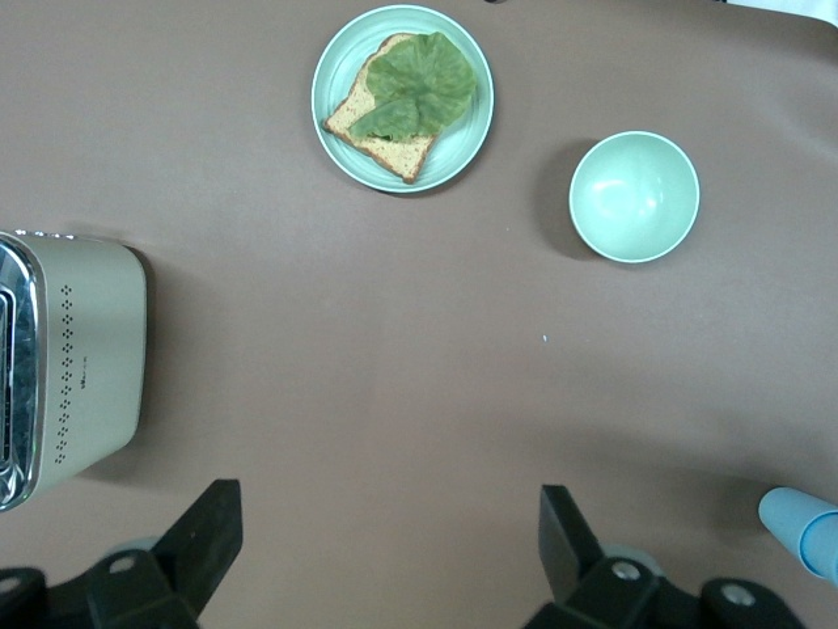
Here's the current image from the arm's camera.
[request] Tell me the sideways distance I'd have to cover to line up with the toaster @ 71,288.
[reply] Should be 31.6 cm to the left.
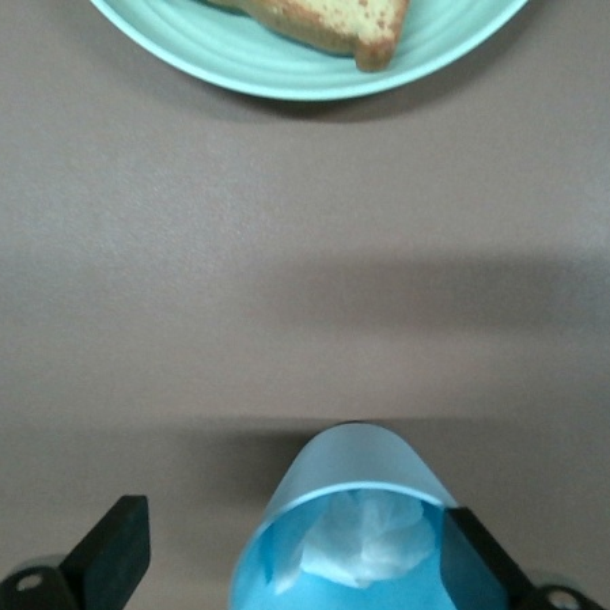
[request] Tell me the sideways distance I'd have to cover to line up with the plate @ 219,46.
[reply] Should be 3.1 cm to the left.
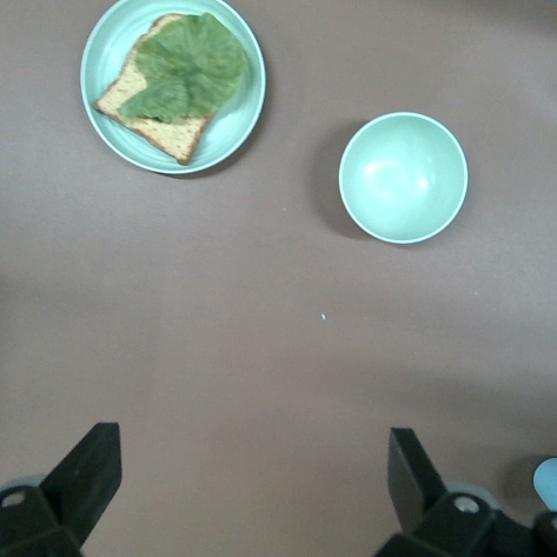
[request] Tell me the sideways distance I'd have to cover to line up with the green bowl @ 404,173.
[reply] Should be 14.6 cm to the right.
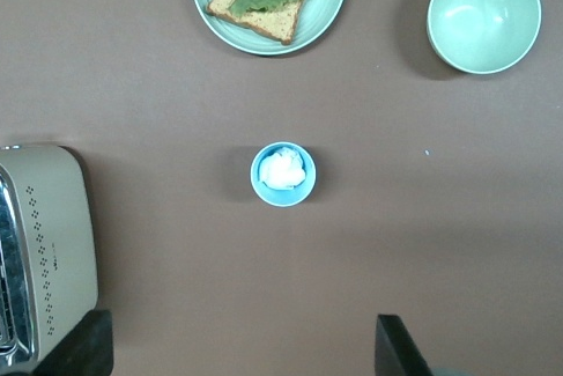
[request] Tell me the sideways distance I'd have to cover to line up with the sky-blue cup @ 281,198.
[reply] Should be 2.1 cm to the right.
